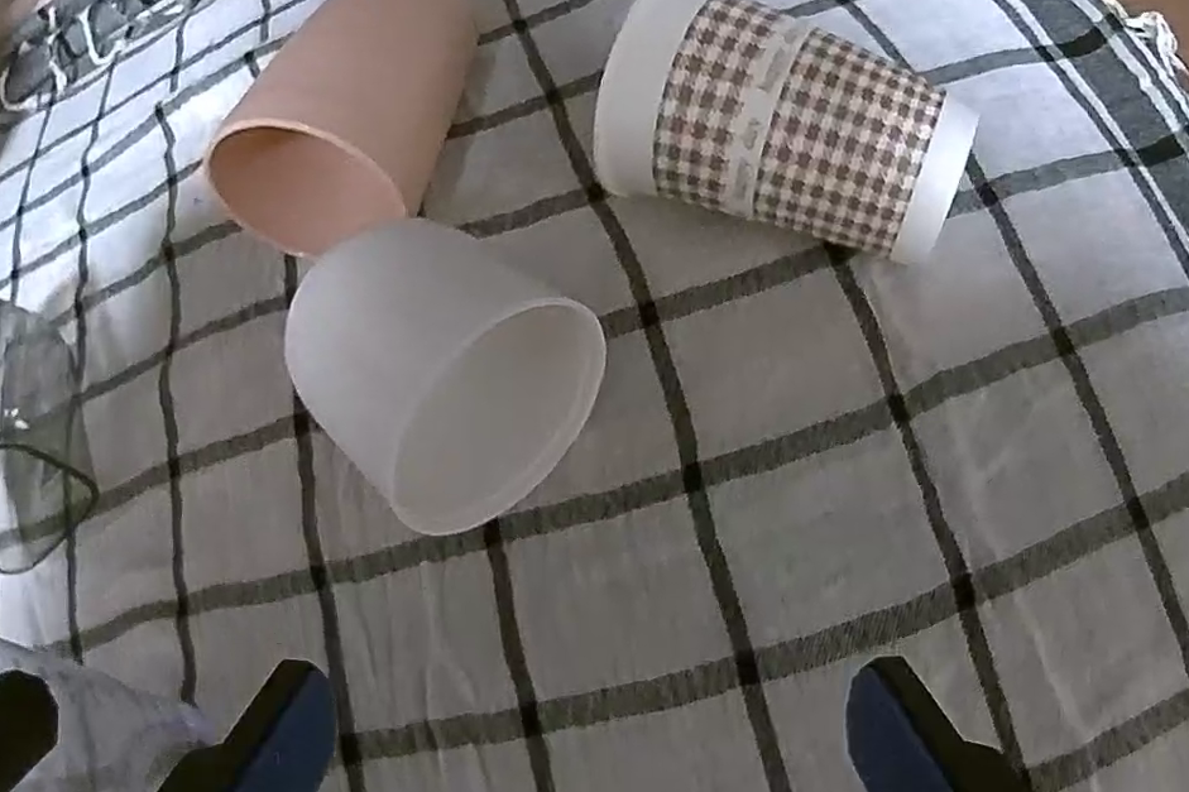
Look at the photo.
> Between the checked paper cup at (737, 108) and the pink cup at (336, 182), which is at greater depth? Reply in plain English.
Of the checked paper cup at (737, 108) and the pink cup at (336, 182), the one with the larger depth is the pink cup.
> Do you know how wide the white cup at (441, 364) is? Give it in centimetres. Reply in plain English.
To grasp the white cup at (441, 364), the gripper must open about 8 cm.
> Quick one: depth of the white cup at (441, 364)? Give it in centimetres. Reply in plain English.
The estimated depth of the white cup at (441, 364) from the camera is 16 cm.
